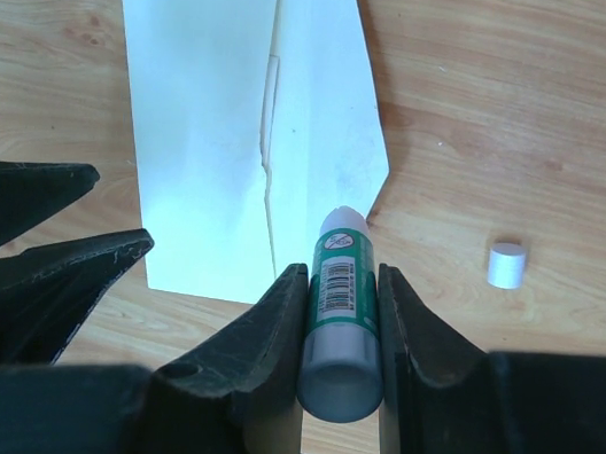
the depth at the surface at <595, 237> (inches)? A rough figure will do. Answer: 11 in
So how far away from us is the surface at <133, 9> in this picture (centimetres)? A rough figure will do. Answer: 29 cm
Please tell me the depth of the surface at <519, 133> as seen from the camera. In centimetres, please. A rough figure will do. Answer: 26 cm
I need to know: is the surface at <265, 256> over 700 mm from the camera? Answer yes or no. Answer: no
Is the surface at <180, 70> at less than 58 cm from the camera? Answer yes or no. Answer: yes
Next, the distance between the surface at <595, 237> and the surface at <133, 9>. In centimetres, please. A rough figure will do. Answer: 30 cm
